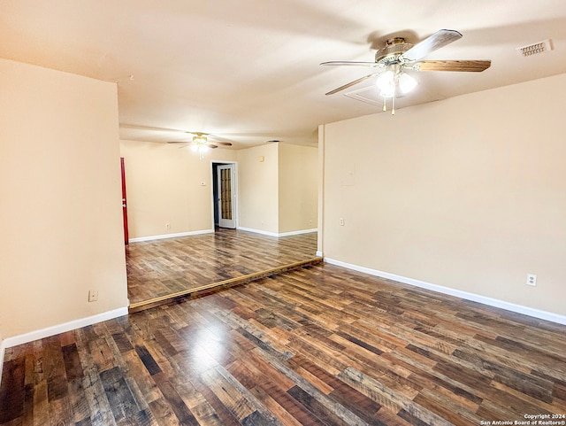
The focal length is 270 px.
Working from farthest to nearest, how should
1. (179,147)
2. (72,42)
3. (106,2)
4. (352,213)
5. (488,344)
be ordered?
(179,147) > (352,213) > (488,344) > (72,42) > (106,2)

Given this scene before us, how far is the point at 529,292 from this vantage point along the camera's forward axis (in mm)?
2982

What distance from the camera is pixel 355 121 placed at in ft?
14.4

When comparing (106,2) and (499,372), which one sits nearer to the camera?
(106,2)

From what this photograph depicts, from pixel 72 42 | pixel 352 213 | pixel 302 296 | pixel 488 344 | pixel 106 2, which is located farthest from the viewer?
pixel 352 213

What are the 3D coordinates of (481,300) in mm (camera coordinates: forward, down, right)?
(3299, 1076, 2439)

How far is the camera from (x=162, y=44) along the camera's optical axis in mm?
2045

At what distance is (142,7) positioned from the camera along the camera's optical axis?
1621 millimetres

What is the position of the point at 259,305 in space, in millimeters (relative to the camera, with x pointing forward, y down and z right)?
(3238, 1120, -283)

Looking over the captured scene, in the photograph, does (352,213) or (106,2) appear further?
(352,213)

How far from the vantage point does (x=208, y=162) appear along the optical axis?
25.1 feet

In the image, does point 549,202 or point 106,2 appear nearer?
point 106,2

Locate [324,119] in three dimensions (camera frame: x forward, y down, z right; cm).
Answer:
(443, -155, 68)

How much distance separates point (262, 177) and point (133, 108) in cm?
404

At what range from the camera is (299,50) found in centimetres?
213

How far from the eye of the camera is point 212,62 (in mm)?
2334

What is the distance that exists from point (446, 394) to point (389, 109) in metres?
3.44

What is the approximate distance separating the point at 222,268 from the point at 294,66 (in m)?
3.19

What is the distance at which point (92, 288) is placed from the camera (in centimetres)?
280

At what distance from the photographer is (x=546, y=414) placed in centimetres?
168

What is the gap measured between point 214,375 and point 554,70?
411 cm

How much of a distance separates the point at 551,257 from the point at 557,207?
1.72ft

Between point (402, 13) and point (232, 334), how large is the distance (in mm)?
2900
